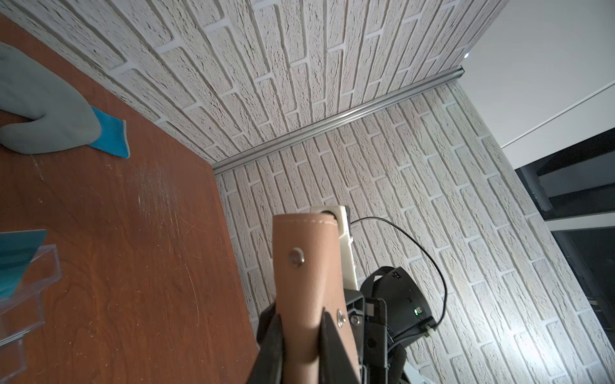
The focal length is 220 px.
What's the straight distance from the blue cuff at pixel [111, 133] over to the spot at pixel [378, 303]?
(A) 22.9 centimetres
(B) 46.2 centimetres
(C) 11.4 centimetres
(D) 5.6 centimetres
B
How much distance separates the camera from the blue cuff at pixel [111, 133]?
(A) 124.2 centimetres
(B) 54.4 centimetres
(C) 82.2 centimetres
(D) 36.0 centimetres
D
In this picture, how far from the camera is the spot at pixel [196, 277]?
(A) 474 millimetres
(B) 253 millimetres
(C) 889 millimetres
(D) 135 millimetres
A
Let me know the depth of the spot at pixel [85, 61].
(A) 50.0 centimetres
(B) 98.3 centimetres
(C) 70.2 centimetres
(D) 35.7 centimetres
D
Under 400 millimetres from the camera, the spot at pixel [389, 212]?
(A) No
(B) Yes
A
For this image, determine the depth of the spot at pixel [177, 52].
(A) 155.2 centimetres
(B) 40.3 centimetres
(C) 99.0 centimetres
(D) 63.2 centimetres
B
